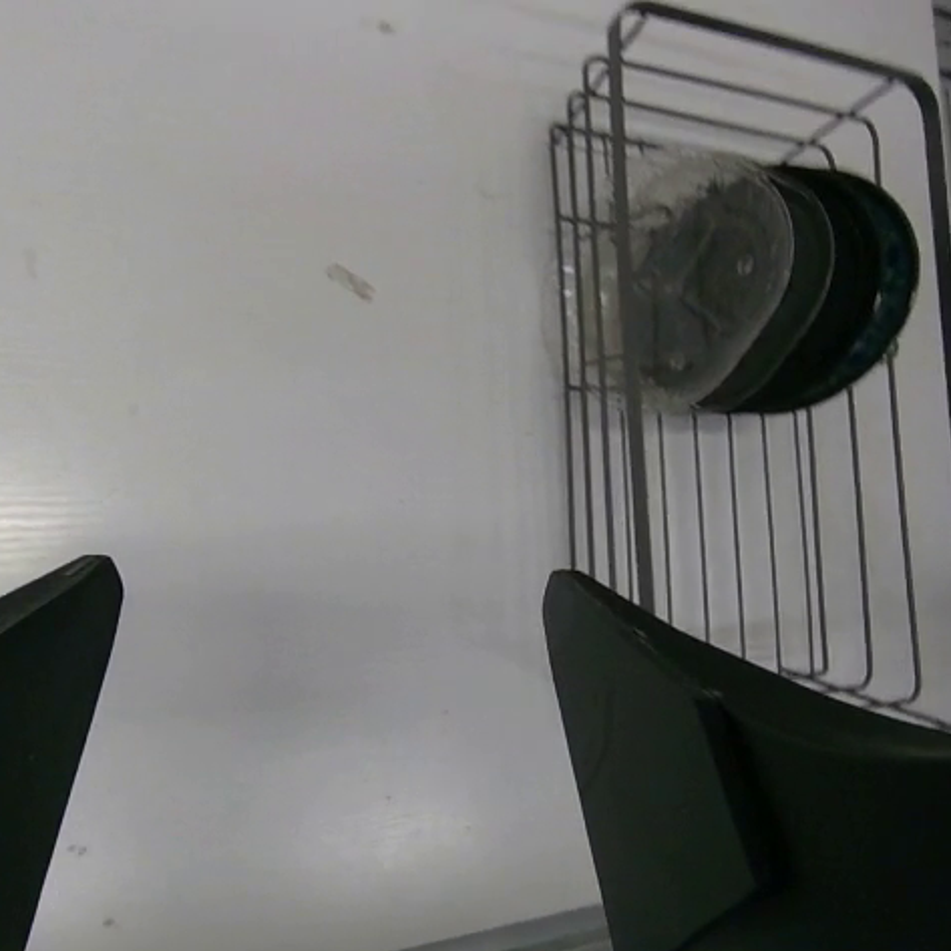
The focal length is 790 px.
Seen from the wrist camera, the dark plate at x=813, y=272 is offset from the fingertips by 23.5 centimeters to the right.
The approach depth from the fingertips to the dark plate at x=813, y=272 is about 25.9 centimeters.
